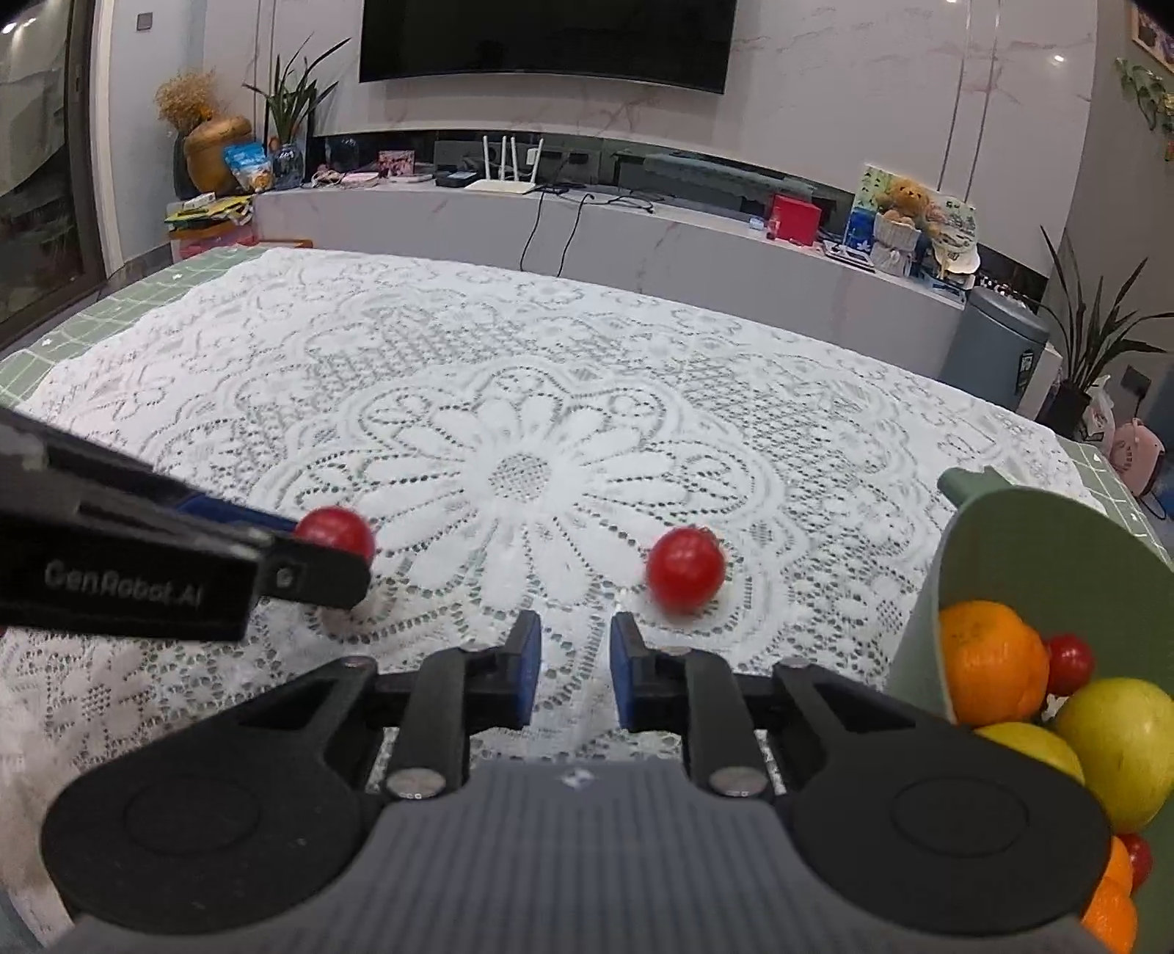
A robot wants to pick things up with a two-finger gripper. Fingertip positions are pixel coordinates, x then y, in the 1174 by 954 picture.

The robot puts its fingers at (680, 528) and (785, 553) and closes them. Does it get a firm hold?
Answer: No

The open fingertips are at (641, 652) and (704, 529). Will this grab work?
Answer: Yes

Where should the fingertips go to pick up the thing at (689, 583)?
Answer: [[616, 564], [742, 606]]

